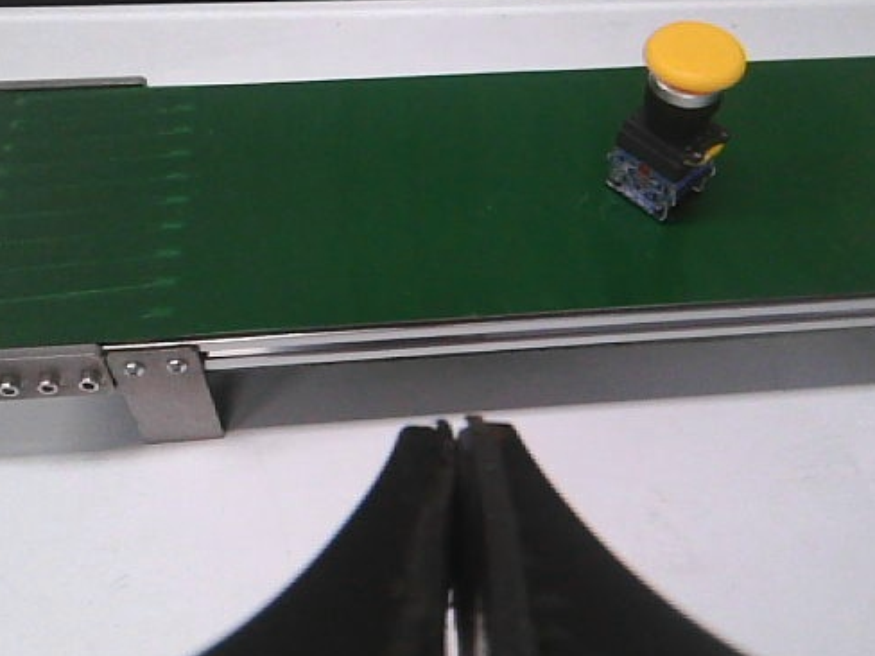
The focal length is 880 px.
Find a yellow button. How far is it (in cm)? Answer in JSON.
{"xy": [694, 56], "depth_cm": 32.7}
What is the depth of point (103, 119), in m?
0.407
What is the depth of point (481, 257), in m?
0.361
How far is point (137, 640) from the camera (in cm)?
32.9
